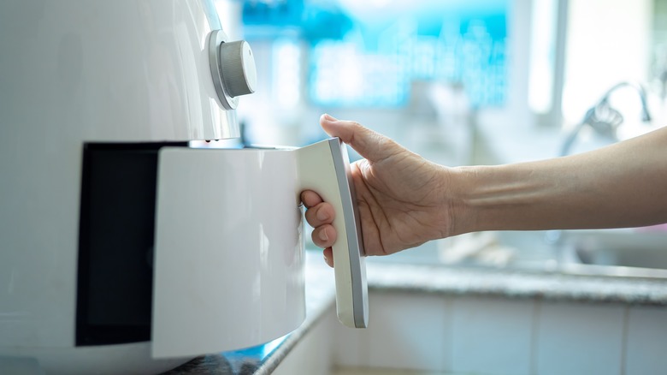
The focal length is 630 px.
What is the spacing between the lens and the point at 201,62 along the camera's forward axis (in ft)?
1.78

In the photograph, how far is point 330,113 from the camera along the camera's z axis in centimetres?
161

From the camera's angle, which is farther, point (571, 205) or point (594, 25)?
point (594, 25)

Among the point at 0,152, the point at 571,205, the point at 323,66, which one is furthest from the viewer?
the point at 323,66

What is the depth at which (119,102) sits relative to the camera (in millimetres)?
487

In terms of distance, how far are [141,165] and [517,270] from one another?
0.89m

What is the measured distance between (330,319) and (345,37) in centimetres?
83

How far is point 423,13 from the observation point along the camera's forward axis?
5.26 ft

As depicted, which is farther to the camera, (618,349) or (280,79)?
(280,79)

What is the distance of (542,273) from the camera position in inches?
47.1

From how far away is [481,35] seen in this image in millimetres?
1587

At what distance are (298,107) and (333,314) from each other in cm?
71

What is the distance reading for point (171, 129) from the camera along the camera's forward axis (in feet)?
1.68

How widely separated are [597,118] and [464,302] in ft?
1.87

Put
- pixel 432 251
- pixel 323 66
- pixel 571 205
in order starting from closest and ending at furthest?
pixel 571 205 → pixel 432 251 → pixel 323 66

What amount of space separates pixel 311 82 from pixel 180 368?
44.2 inches

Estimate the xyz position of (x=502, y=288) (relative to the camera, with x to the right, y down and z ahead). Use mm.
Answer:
(282, 169, 1055)

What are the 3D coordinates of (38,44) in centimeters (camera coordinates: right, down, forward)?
(-22, -11, 47)

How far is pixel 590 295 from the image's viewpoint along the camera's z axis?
1.03 m

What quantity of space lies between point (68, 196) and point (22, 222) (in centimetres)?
4

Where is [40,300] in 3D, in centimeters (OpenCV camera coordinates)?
(-22, 9, 48)

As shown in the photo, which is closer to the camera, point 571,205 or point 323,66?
point 571,205

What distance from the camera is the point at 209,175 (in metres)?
0.50
